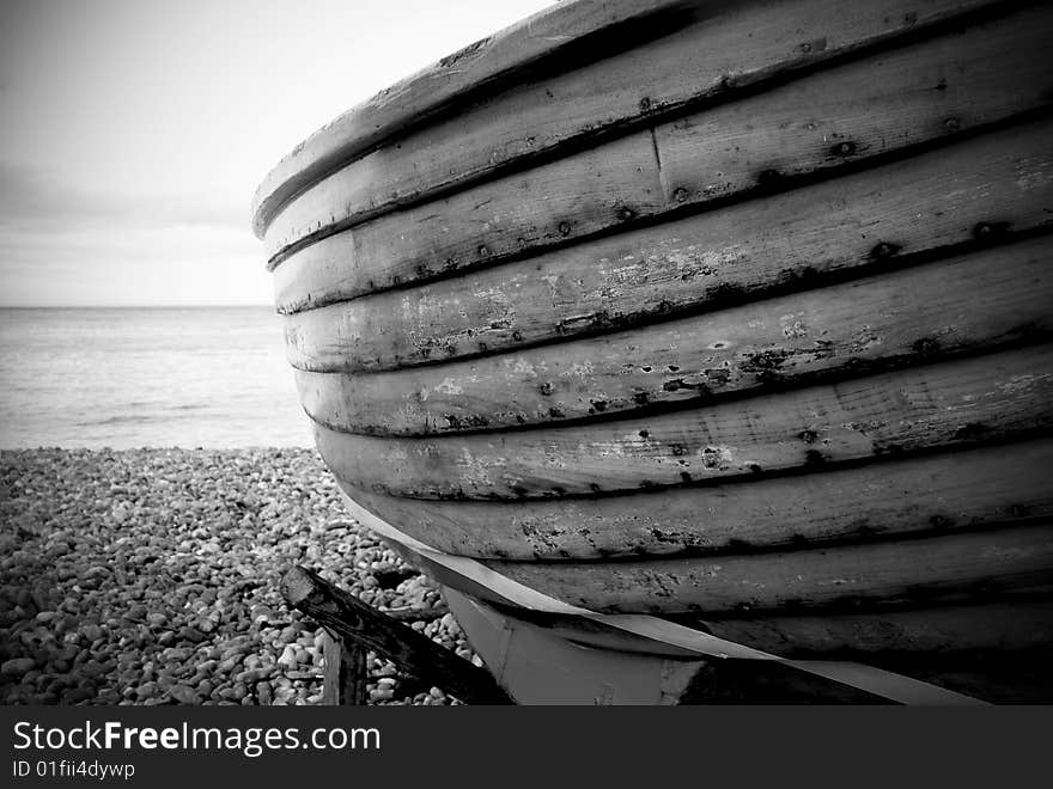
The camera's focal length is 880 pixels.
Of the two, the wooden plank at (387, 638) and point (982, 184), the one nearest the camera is point (982, 184).
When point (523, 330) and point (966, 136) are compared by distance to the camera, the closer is point (966, 136).
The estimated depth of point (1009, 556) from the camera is 123 centimeters.
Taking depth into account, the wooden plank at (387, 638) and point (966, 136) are 142 centimeters apart.
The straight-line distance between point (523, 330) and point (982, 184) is 67 centimeters.
